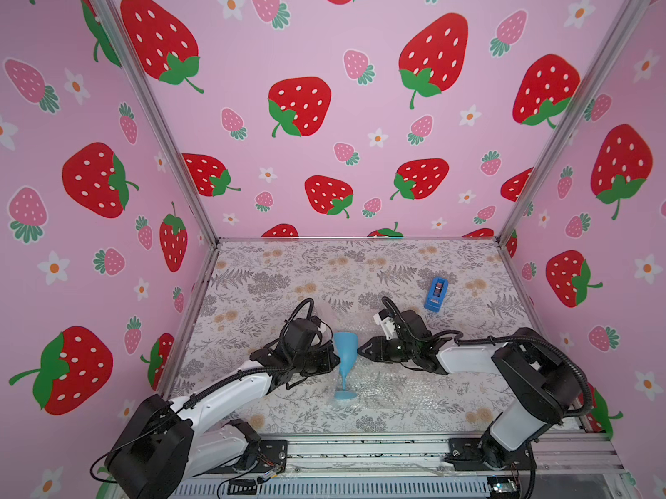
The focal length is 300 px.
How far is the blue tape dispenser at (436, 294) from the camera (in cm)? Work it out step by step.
Endpoints: (432, 311), (440, 277)
Actual size ≈ 12.0 cm
Size in pixels = √((440 − 432)² + (311 − 277)²) = 35 px
Depth = focal length × actual size ÷ size in pixels = 300 × 12.0 ÷ 35 = 102.9 cm
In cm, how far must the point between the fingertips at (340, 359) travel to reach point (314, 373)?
10.0
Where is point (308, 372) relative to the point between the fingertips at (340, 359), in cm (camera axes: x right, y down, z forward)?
-7.6, -0.1, -10.8
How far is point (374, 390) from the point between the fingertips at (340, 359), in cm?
13.5
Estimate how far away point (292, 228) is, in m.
1.237
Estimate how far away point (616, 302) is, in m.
0.871
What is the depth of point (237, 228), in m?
1.233
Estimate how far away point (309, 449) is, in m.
0.776
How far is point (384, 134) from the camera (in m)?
0.953
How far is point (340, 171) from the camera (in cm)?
104.3
